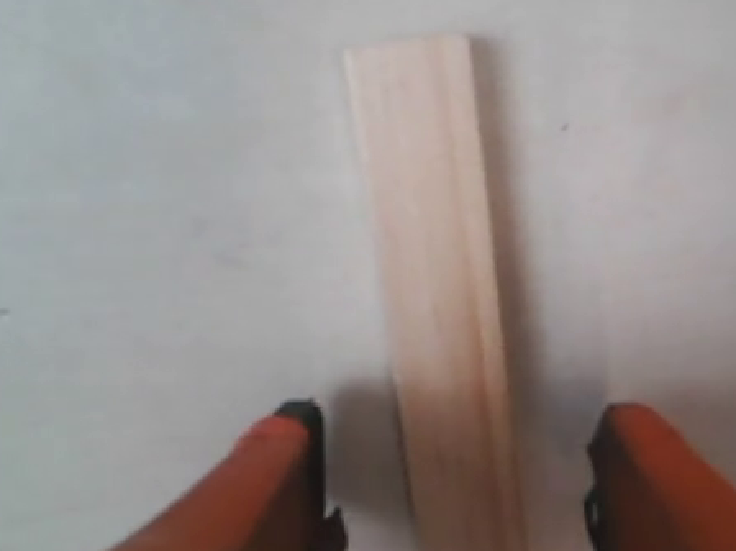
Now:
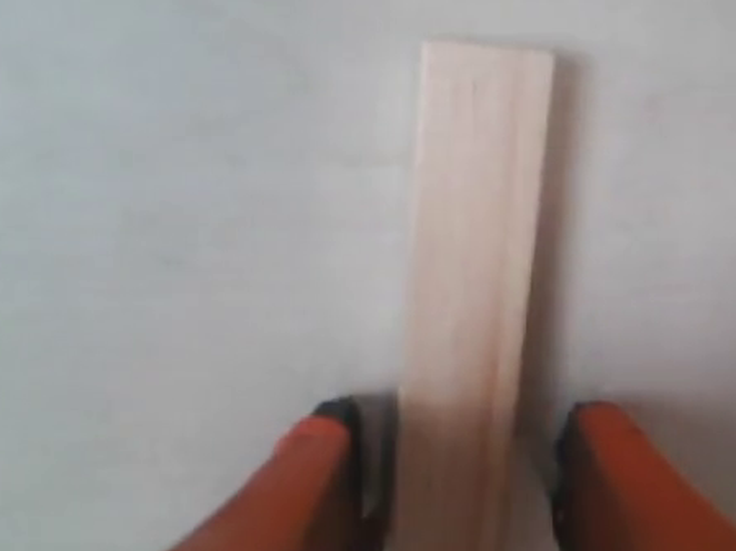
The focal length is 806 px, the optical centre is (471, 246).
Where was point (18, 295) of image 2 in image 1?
[91, 304]
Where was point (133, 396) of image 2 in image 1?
[201, 396]
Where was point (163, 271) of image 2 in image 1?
[229, 276]
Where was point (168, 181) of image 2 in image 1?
[234, 190]
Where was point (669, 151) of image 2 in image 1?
[697, 149]
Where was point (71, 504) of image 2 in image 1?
[140, 504]
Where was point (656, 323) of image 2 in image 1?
[689, 309]
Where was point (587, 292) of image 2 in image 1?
[625, 282]
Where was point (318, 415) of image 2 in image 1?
on the gripper
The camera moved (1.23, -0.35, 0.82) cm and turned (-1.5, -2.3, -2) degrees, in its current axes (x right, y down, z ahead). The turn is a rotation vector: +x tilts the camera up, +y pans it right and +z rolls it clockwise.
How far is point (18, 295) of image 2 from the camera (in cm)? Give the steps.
Match in image 1: (91, 304)
Lens distortion: small
With the camera's turn undone = (91, 304) rotated by (1.5, 2.3, 2) degrees = (129, 270)
Disparity in x = 129 - 18 = 111 px
Pixels from centre = 129 - 471 = -342 px
Depth = (focal length * move right - pixels from centre * move ahead) / disparity = (806 * 1.23 - (-342) * 0.82) / 111 = (991.38 - (-280.44)) / 111 = 1271.82 / 111 = 11.5 cm
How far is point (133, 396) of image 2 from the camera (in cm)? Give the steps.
Match in image 1: (201, 396)
Lens distortion: small
With the camera's turn undone = (201, 396) rotated by (1.5, 2.3, 2) degrees = (233, 364)
Disparity in x = 233 - 133 = 100 px
Pixels from centre = 233 - 471 = -238 px
Depth = (focal length * move right - pixels from centre * move ahead) / disparity = (806 * 1.23 - (-238) * 0.82) / 100 = (991.38 - (-195.16)) / 100 = 1186.54 / 100 = 11.9 cm
